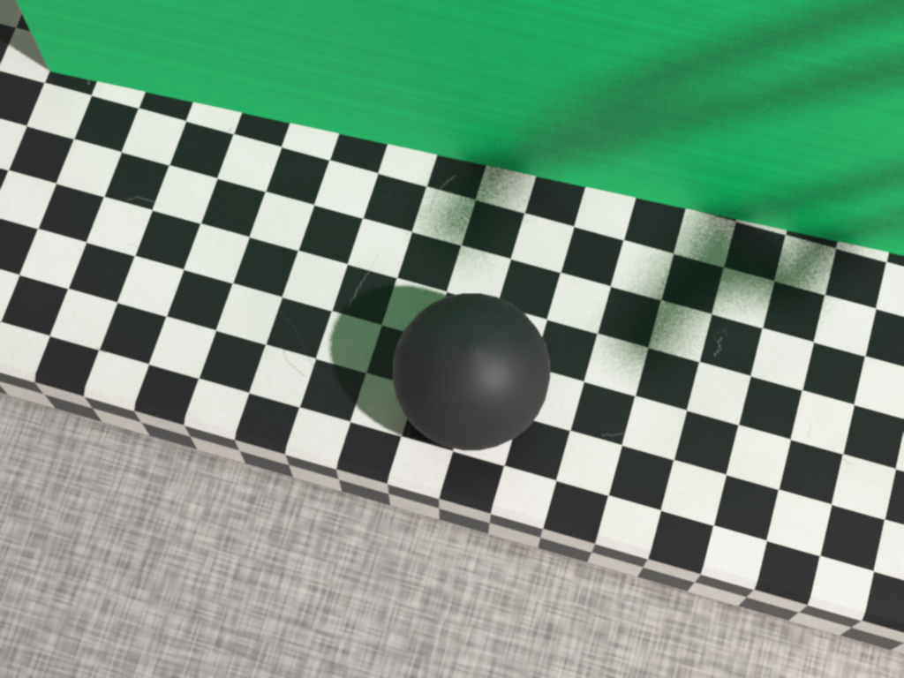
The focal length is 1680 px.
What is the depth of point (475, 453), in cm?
44.4
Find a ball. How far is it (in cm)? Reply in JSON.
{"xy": [471, 372], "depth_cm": 40.9}
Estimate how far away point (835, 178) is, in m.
0.43
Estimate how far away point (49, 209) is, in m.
0.47
